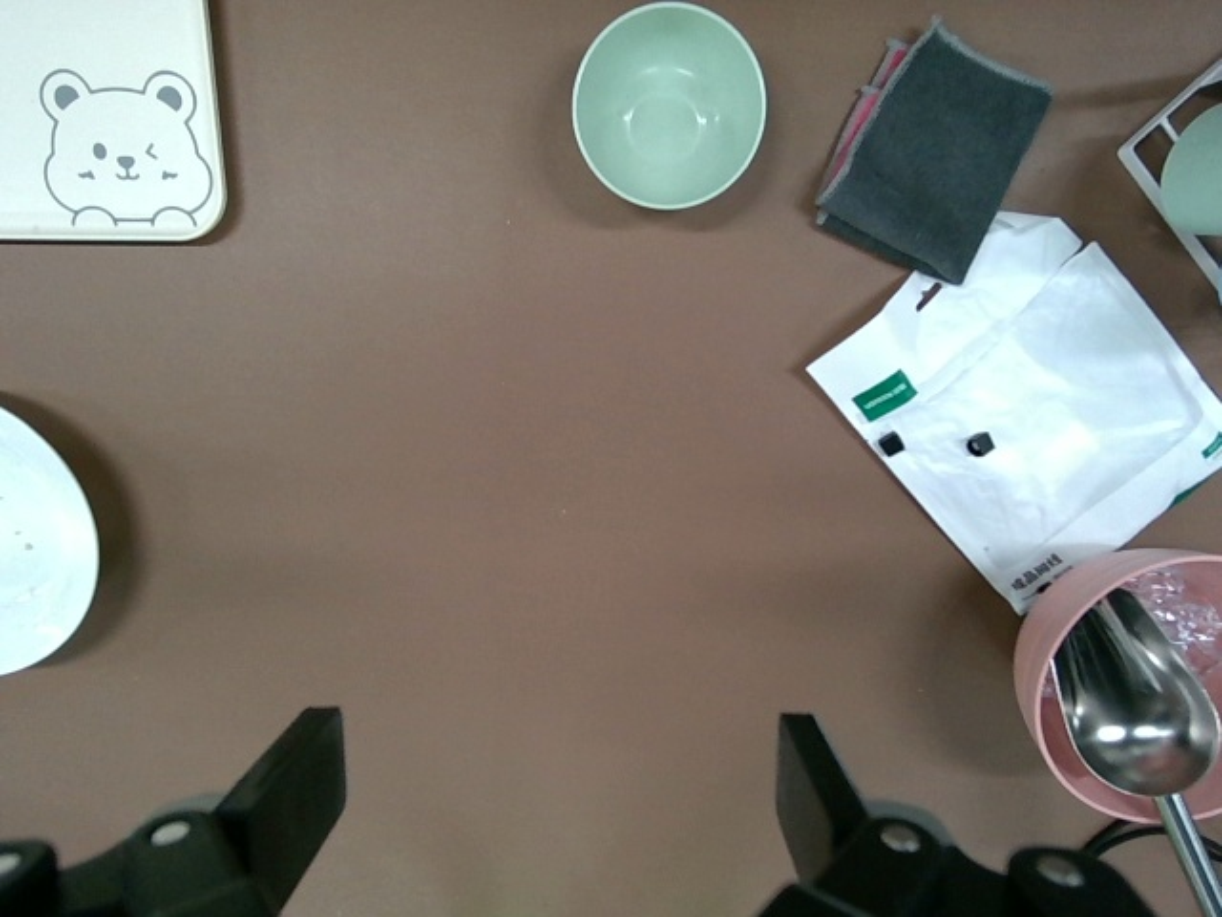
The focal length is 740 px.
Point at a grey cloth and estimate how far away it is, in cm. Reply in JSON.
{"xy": [944, 142], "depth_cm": 49.1}
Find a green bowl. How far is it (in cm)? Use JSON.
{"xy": [669, 90], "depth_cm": 48.7}
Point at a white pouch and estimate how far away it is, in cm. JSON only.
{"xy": [1024, 396], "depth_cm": 53.4}
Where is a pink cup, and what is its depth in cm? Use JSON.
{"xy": [1066, 600], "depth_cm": 51.9}
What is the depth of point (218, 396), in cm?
54.4
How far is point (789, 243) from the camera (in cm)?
52.0
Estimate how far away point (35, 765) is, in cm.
60.8
